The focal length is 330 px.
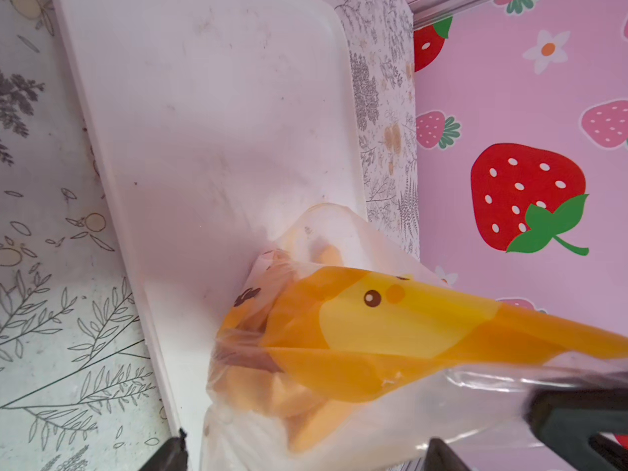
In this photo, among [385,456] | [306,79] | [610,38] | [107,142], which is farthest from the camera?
[610,38]

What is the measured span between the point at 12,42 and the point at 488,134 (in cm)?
66.7

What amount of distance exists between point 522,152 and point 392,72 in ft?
0.909

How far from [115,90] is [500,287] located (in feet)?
2.152

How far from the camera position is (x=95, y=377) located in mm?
142

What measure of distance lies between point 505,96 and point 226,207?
0.601m

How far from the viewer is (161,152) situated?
0.574 feet

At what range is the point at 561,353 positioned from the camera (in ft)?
0.360

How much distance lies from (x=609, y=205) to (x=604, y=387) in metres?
0.574

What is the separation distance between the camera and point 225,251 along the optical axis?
20.7 centimetres

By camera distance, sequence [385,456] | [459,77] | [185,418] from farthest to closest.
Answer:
[459,77] > [185,418] > [385,456]

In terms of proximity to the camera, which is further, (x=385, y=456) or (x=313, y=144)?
(x=313, y=144)

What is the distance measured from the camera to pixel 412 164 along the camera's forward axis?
59.3 cm

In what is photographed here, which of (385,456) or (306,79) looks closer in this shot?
(385,456)

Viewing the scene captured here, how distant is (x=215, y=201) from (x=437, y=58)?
630 millimetres

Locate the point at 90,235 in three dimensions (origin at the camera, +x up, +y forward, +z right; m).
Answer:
(0.000, 0.144, -0.098)

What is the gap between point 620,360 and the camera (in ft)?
0.351

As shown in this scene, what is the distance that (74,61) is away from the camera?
14.4 centimetres

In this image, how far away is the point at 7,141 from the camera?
0.124 metres

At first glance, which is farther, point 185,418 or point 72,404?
point 185,418

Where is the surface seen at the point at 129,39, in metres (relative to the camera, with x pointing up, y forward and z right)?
(0.087, 0.164, -0.088)

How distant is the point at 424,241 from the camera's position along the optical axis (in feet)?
2.271

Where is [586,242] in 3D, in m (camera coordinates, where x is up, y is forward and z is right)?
(-0.012, 0.551, 0.443)
